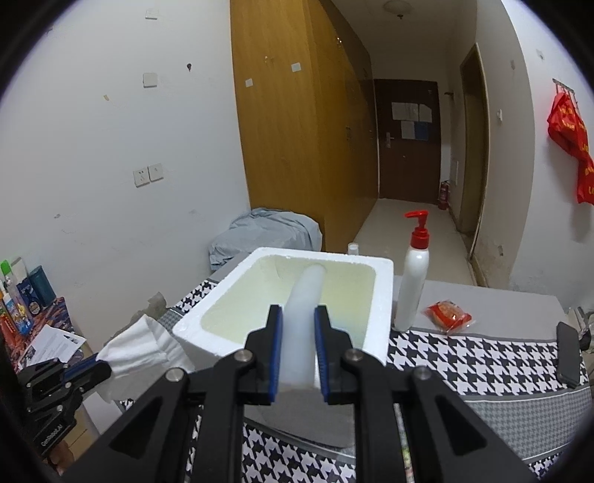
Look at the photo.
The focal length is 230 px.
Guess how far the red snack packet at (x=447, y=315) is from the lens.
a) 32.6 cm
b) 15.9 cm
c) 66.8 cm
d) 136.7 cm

a

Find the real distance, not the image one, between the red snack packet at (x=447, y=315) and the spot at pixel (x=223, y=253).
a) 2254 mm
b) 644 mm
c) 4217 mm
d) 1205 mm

d

